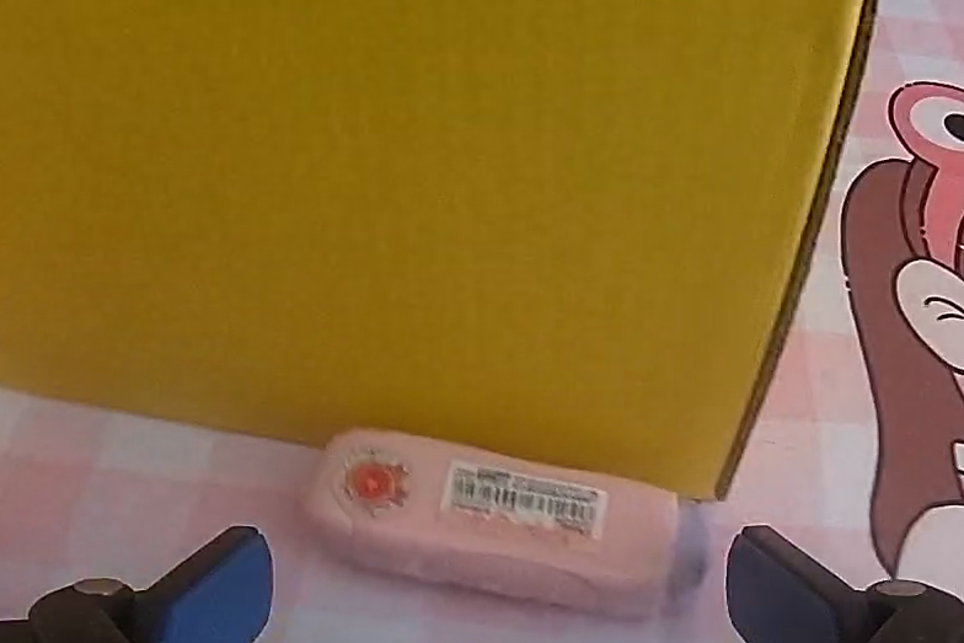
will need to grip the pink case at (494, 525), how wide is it 0.025 m or so.
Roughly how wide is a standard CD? About 12 centimetres
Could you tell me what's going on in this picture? A gripper's two fingers are positioned on either side of an object with a barcode sticker, which lies beside a cardboard panel on a checked cloth with a cartoon print.
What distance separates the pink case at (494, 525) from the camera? That's 0.162 m.
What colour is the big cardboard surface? Mustard yellow
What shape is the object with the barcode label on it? It is a long, roughly rectangular shape with rounded corners.
